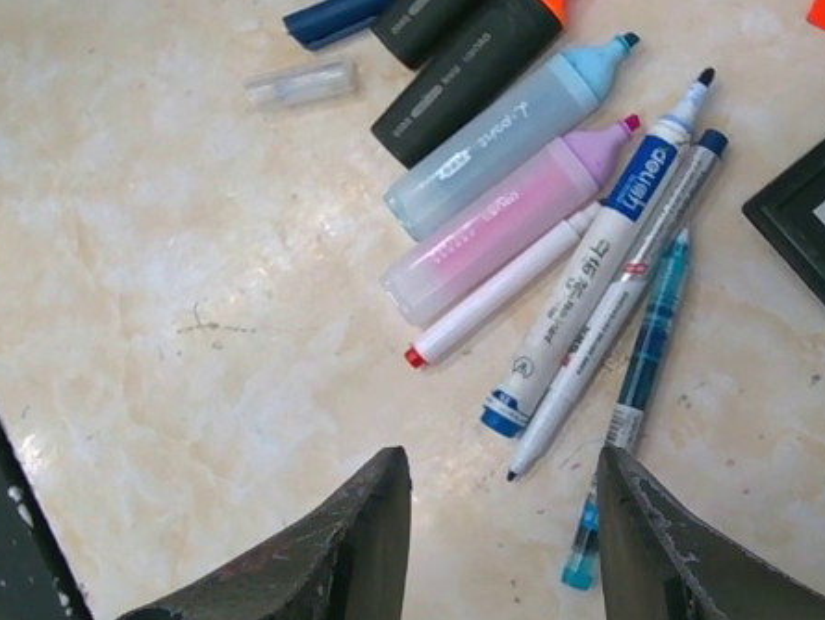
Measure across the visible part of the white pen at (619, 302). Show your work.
Real span ≈ 13.0 cm
Opposite edges: (519, 475), (718, 132)
Span in the image = sqrt((718 - 519)^2 + (475 - 132)^2) = 397 px
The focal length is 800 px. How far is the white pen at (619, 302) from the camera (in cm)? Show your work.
Distance = focal length * real span / span in the image = 800 * 13.0 / 397 = 26.2 cm
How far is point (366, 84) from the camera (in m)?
0.300
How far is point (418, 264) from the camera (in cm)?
27.1
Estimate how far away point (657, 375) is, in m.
0.263
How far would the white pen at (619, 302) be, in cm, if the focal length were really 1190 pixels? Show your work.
Distance = focal length * real span / span in the image = 1190 * 13.0 / 397 = 39.0 cm
